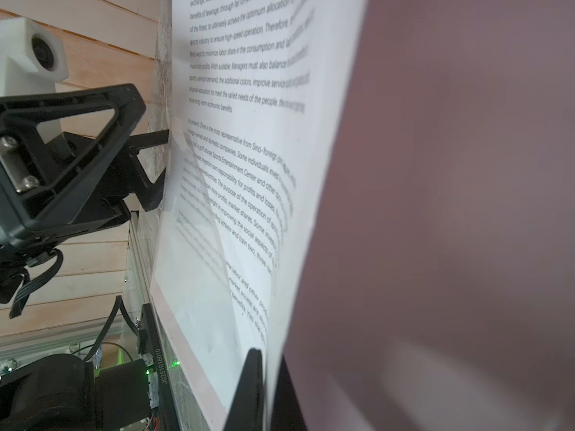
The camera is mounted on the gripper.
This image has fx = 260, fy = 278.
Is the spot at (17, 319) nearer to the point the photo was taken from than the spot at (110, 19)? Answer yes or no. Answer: no
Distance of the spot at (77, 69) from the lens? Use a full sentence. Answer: Judging by eye, the spot at (77, 69) is 0.357 meters from the camera.
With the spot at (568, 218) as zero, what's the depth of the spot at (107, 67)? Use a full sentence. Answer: The depth offset of the spot at (107, 67) relative to the spot at (568, 218) is 0.317 meters.
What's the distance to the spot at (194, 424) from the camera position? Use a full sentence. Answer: The spot at (194, 424) is at a depth of 0.225 meters.
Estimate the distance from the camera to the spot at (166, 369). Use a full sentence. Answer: The z-distance from the camera to the spot at (166, 369) is 0.297 meters.
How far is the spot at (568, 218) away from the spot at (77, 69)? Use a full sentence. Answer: The spot at (568, 218) and the spot at (77, 69) sit about 0.519 meters from each other.
